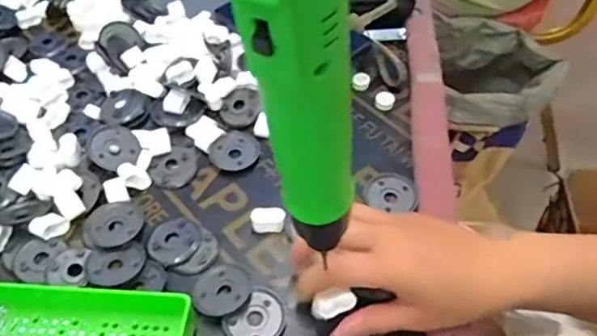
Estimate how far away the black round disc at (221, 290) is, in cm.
38.5
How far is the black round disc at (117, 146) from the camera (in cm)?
45.5
